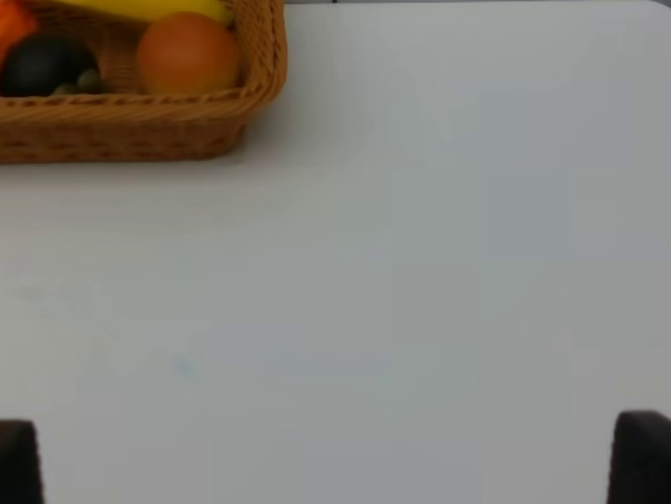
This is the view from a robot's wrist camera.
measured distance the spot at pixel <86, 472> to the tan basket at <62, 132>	20 centimetres.
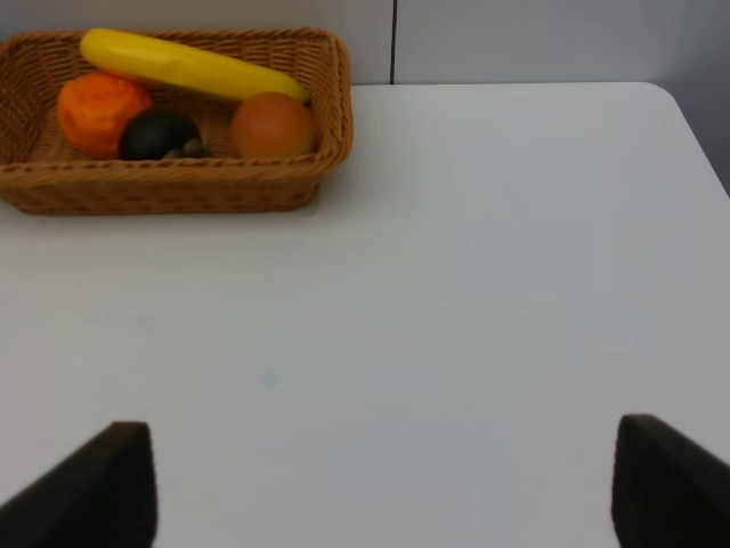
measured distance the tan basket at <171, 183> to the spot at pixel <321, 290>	13 centimetres.
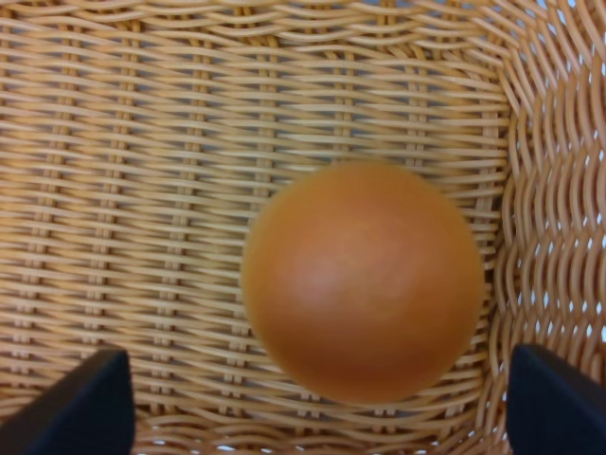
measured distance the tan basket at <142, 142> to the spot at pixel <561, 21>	14 centimetres.
